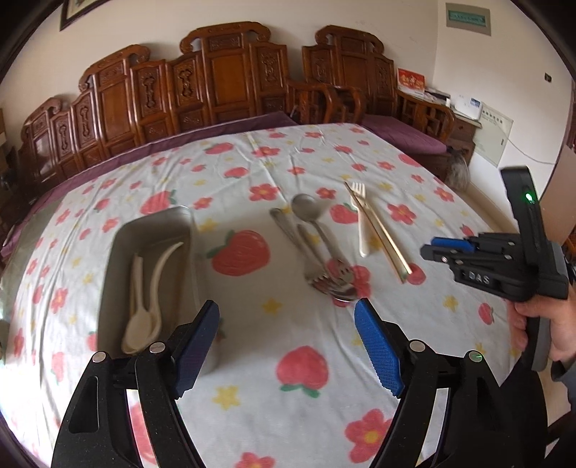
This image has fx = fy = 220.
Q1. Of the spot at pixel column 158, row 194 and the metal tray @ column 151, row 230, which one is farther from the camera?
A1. The spot at pixel column 158, row 194.

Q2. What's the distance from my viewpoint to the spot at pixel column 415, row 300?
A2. 23.2 centimetres.

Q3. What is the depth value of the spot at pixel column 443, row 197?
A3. 38.7 centimetres.

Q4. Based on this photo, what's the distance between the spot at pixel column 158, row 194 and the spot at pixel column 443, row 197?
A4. 60.3 centimetres.

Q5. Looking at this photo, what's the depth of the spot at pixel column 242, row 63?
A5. 91.5 centimetres.

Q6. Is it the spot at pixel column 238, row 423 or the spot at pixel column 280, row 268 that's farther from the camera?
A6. The spot at pixel column 280, row 268.

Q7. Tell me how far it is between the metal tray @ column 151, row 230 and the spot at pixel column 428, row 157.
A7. 120.8 centimetres.

